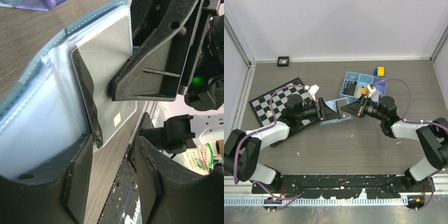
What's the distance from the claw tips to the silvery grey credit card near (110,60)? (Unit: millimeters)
About 55 mm.
